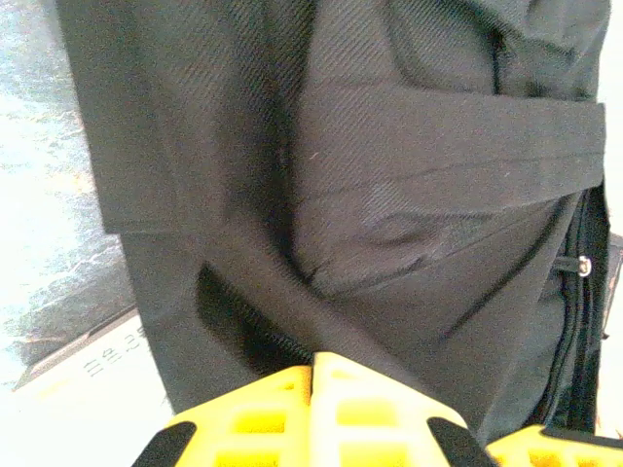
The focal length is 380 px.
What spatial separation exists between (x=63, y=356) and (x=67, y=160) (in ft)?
0.328

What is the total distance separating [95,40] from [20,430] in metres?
0.180

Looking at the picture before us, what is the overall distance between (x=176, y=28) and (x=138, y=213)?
7.2cm

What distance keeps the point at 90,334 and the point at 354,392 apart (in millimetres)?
178

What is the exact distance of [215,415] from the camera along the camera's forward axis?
0.066 metres

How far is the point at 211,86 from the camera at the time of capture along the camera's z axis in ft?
0.335

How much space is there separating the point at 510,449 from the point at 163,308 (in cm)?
13.5

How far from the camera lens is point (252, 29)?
0.107 meters

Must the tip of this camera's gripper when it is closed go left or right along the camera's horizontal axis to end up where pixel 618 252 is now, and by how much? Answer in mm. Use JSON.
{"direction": "right", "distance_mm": 349}

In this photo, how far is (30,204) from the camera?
0.194 m

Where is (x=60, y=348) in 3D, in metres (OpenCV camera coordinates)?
(-0.131, 0.061, 0.202)

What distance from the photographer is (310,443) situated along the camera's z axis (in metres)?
0.058

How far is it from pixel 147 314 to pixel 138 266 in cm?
2.1

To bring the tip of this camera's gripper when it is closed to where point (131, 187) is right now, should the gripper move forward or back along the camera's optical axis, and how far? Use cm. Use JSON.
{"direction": "forward", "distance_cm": 5.0}

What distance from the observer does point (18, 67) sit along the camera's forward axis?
0.616 feet

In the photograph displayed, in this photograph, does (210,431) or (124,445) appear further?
(124,445)

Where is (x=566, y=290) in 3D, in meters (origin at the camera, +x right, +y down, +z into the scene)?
(0.185, 0.040, 0.271)

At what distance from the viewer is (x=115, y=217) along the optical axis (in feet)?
0.485

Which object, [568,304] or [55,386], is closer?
[55,386]

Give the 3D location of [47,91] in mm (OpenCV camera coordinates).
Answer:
(-133, -73, 193)

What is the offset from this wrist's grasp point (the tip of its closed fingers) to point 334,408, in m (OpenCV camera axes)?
(0.004, -0.004, -0.026)

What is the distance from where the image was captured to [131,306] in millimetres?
216

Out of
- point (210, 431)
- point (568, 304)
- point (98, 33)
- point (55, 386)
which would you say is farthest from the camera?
point (568, 304)

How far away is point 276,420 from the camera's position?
0.071 m

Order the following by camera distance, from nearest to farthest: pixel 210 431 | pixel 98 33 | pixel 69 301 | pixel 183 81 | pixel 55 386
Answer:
pixel 210 431 < pixel 183 81 < pixel 98 33 < pixel 55 386 < pixel 69 301

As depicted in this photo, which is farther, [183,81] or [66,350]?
[66,350]

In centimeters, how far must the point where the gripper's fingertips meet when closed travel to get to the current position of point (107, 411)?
14.3
